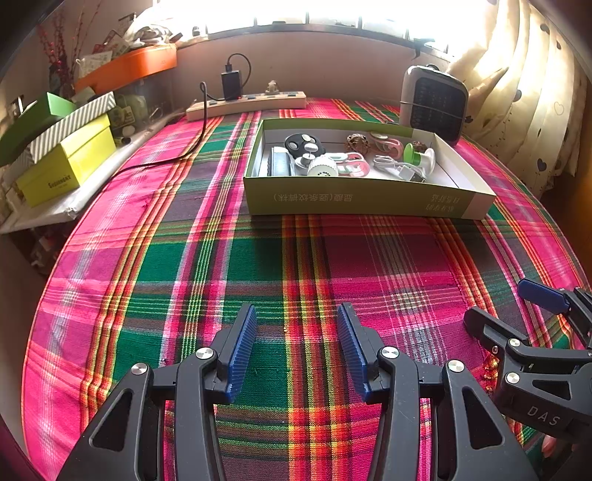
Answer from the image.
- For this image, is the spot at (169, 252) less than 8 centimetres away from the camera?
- no
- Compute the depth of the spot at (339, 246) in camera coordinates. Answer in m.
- approx. 0.160 metres
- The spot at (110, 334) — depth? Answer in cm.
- approx. 11.1 centimetres
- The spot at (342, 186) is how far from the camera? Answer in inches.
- approx. 6.2 inches
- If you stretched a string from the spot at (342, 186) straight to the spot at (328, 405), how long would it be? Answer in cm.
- approx. 13.9 centimetres
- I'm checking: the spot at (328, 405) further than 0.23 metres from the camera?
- no
